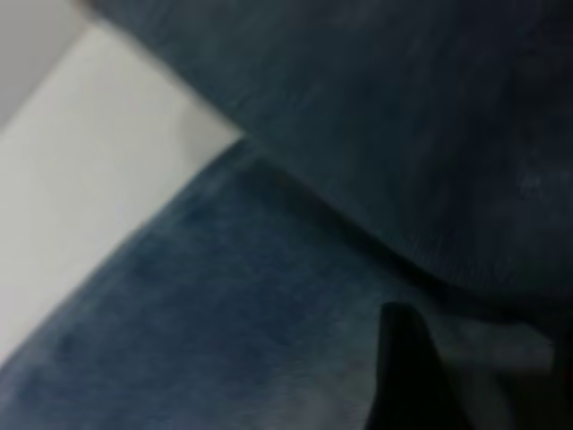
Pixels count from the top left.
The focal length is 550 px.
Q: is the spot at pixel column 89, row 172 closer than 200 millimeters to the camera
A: No
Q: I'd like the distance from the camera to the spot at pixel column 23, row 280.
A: Roughly 23.2 centimeters
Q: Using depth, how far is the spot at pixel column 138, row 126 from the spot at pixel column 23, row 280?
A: Roughly 8.2 centimeters
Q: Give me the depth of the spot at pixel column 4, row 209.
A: Roughly 24.9 centimeters
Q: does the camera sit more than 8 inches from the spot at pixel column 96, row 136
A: Yes
